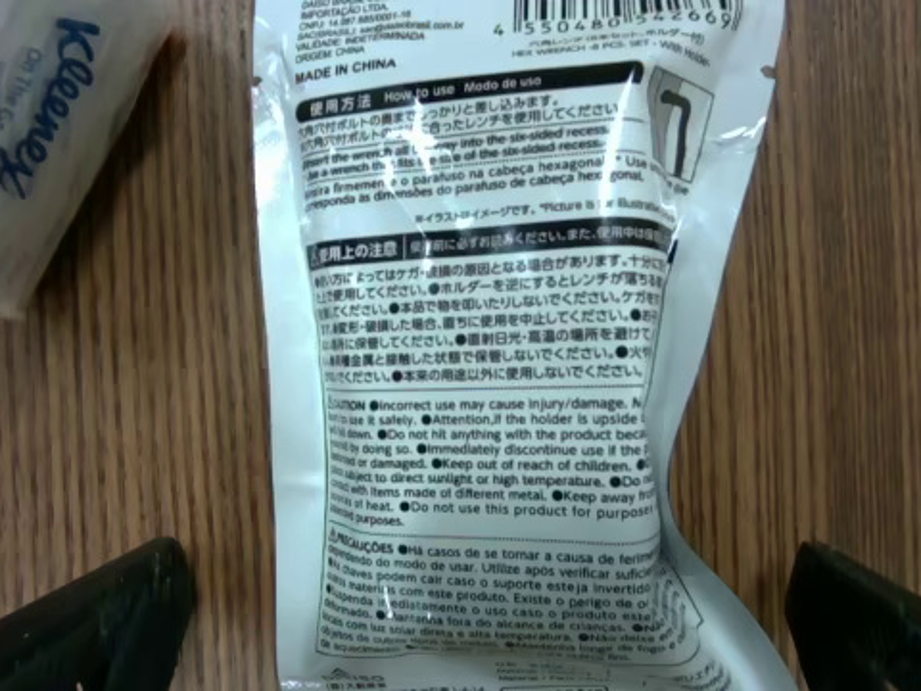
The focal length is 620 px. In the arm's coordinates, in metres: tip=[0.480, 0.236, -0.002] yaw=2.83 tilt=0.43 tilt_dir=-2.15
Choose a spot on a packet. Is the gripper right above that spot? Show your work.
Packet: pixel (505, 141)
Where the gripper would land: (487, 572)
Offset right in the image ≈ 0.000 m
Offset up in the image ≈ 0.062 m
Image right, in the arm's axes = (cos(yaw), sin(yaw)) = (cos(2.83), sin(2.83)) = (-0.952, 0.307)
Image up, in the arm's axes = (-sin(yaw), cos(yaw)) = (-0.307, -0.952)
Move = offset right × image right + offset up × image up = 0.000 × (-0.952, 0.307) + 0.062 × (-0.307, -0.952) = (-0.019, -0.059) m
Target = tip + move = (0.480, 0.236) + (-0.019, -0.059) = (0.461, 0.177) m
Distance to move = √((-0.019)² + (-0.059)²) = 0.062 m
Lined up (within 0.02 m)? 0.062 ≥ 0.02, so no
